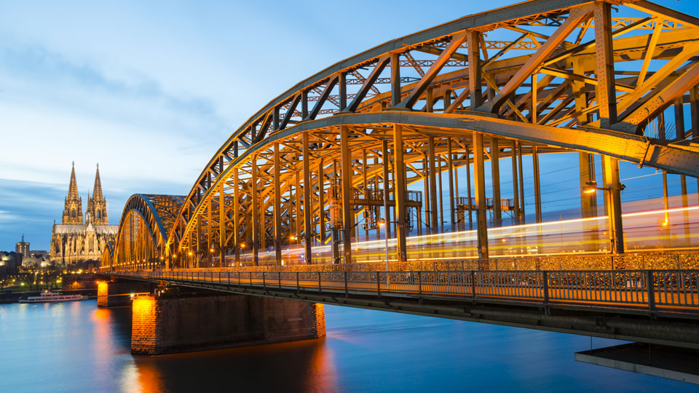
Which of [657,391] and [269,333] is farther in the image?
[269,333]

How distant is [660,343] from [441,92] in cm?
2718

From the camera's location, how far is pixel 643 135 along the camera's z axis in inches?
709

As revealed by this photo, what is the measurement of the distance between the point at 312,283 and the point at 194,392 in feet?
55.0

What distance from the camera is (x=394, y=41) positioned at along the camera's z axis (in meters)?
31.7

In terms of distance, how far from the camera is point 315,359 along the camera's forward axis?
48.1 m

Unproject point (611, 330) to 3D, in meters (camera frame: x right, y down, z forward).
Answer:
(5.83, 2.98, 13.62)

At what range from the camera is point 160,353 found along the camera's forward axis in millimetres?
50656

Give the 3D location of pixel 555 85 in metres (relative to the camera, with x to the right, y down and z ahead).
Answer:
(12.61, -6.81, 37.59)

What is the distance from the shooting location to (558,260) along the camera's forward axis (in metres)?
19.0

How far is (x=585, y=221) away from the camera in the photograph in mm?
25031

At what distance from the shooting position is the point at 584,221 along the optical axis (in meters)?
25.1

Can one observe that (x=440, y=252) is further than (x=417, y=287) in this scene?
Yes

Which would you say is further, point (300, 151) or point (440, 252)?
point (300, 151)

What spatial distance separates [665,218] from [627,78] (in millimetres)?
12345

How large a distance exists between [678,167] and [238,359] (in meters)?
38.6

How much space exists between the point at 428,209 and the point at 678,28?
20.0 m

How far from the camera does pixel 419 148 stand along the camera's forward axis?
49750mm

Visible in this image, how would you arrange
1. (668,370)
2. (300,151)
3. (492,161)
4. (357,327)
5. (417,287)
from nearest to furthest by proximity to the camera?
(668,370)
(417,287)
(492,161)
(300,151)
(357,327)

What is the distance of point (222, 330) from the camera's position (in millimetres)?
52906

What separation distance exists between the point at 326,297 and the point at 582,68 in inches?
651

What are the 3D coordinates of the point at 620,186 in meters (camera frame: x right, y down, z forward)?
(9.06, -0.33, 20.48)

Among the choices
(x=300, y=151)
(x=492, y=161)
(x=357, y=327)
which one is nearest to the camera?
(x=492, y=161)
